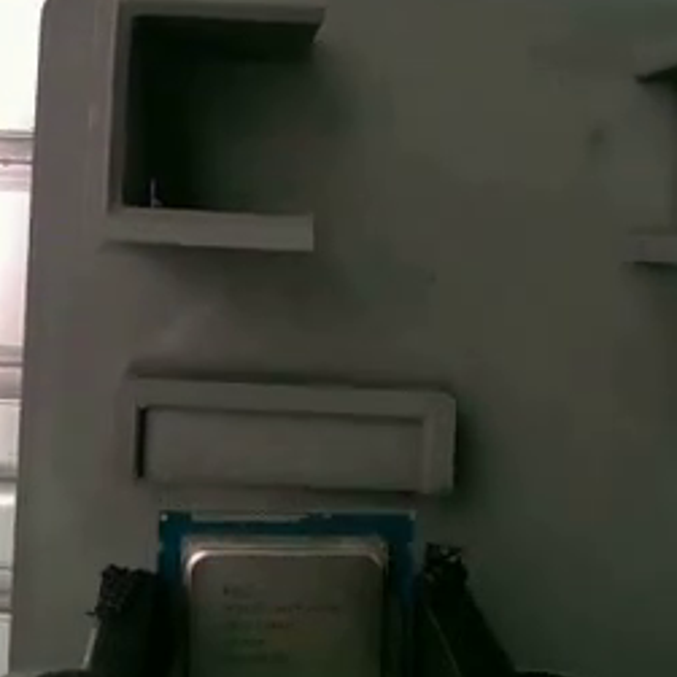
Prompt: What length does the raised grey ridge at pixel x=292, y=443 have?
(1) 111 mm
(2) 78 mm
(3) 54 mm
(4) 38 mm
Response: 3

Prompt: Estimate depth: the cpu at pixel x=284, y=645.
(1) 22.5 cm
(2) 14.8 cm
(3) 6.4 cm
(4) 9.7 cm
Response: 2

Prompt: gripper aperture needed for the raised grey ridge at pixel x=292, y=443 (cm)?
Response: 1.8 cm

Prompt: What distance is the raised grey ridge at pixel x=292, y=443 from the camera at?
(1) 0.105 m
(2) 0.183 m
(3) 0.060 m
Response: 2

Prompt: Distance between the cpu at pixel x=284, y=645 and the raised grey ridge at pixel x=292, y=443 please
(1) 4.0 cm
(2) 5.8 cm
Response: 1

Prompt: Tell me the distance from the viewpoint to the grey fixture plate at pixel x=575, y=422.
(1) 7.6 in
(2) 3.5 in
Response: 1

